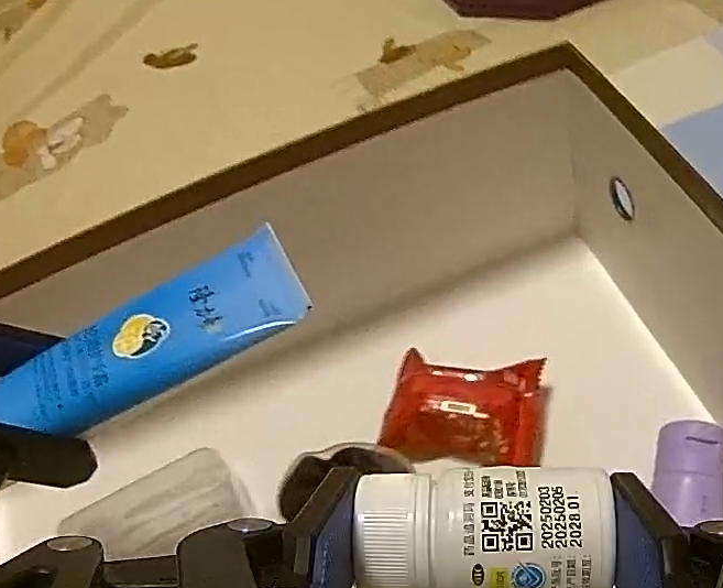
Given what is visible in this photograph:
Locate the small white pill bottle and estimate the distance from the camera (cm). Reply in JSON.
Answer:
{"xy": [483, 552], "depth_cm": 12.1}

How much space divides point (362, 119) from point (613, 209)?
0.118m

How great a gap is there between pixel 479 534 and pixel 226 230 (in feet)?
0.777

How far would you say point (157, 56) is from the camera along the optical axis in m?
1.198

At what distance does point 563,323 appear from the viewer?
0.375 metres

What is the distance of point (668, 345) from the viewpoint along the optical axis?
0.342 meters

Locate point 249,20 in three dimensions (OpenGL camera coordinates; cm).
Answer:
(-17.7, 41.0, -119.5)

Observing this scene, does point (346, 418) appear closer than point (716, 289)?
No

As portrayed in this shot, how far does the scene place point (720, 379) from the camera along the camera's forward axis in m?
0.301

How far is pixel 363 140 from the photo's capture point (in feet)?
1.082

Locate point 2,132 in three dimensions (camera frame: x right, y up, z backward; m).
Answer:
(-0.570, 0.249, -1.197)

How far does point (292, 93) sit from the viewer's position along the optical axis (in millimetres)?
1035

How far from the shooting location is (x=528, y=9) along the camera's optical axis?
1002 mm

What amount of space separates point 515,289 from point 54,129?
956 mm

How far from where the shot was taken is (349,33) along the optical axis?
3.596 ft

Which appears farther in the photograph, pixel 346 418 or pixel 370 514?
pixel 346 418

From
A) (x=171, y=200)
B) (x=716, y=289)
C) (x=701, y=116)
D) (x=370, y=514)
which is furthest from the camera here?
(x=701, y=116)

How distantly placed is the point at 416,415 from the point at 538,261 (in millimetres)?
113
